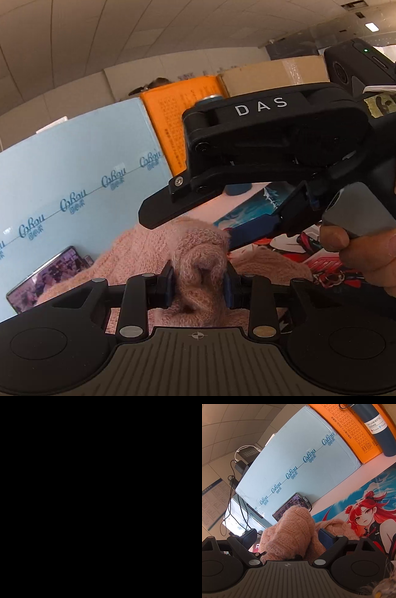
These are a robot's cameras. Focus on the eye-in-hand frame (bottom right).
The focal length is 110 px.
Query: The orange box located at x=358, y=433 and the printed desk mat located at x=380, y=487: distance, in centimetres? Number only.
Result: 19.5
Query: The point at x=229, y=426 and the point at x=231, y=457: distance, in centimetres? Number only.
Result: 117.9
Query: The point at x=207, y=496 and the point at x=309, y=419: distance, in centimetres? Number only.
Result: 255.5
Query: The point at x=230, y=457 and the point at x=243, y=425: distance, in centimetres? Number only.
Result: 107.0
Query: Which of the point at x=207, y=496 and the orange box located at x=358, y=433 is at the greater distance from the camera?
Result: point at x=207, y=496
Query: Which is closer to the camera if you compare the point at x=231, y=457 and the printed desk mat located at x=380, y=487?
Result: printed desk mat located at x=380, y=487
